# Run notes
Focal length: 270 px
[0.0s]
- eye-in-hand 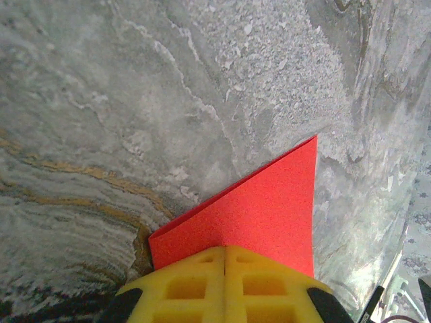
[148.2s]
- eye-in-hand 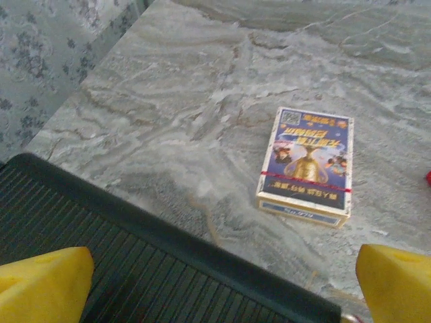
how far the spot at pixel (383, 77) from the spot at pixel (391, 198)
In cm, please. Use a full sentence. The 3D distance between the spot at pixel (383, 77) and the spot at pixel (391, 198) comes to 14.1 centimeters.
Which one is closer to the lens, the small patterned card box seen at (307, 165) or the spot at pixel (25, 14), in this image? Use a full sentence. In the comparison between the small patterned card box seen at (307, 165) and the spot at pixel (25, 14), the closer to the camera is the small patterned card box seen at (307, 165).
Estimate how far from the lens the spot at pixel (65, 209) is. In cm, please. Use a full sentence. The spot at pixel (65, 209) lies at roughly 13.2 centimeters from the camera.
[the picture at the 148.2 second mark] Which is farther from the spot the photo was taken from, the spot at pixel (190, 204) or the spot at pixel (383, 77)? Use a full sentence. For the spot at pixel (190, 204) versus the spot at pixel (383, 77), the deeper object is the spot at pixel (383, 77).
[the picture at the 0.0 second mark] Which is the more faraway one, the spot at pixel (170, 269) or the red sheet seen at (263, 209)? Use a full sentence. Comparing how far the spot at pixel (170, 269) and the red sheet seen at (263, 209) are from the camera, the farther is the red sheet seen at (263, 209).
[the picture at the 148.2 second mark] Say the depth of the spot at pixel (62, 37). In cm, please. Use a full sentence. Along the camera's viewing axis, the spot at pixel (62, 37) is 31.8 centimeters out.
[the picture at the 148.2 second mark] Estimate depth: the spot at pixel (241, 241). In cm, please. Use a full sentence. Along the camera's viewing axis, the spot at pixel (241, 241) is 17.8 centimeters out.
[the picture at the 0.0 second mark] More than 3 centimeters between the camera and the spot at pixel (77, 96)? Yes
